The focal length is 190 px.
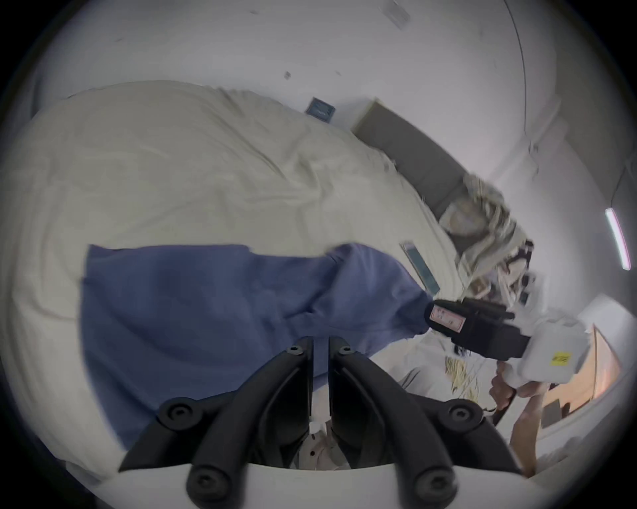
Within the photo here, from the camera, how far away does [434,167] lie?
0.744 metres

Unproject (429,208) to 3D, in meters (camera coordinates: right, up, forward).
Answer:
(0.517, 0.219, 0.775)

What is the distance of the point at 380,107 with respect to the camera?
36.92 inches

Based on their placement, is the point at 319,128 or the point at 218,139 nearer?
the point at 218,139

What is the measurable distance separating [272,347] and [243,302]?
5.2 cm

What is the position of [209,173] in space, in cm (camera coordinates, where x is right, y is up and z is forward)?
(-16.9, 12.6, 24.3)

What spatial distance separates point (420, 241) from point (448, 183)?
0.426 metres

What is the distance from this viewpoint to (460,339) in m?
0.150

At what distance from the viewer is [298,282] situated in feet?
0.701

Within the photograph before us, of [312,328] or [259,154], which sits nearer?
[312,328]

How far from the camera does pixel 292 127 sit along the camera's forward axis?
22.05 inches

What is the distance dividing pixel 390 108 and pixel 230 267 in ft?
5.218

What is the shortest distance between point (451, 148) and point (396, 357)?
240.1 centimetres

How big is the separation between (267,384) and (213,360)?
4.12 inches

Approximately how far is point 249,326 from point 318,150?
1.712 feet

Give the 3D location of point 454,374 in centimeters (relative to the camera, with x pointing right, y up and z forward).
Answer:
(98.4, -87.0, 96.2)

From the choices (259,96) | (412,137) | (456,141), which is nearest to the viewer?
(259,96)

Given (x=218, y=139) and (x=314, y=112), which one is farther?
(x=314, y=112)

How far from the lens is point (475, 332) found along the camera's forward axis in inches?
5.40

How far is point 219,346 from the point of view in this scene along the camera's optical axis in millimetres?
136

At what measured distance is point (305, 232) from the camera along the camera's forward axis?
11.43 inches

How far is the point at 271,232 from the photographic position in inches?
10.01

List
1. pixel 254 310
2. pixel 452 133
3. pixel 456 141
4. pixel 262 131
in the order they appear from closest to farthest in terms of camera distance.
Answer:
pixel 254 310 < pixel 262 131 < pixel 452 133 < pixel 456 141
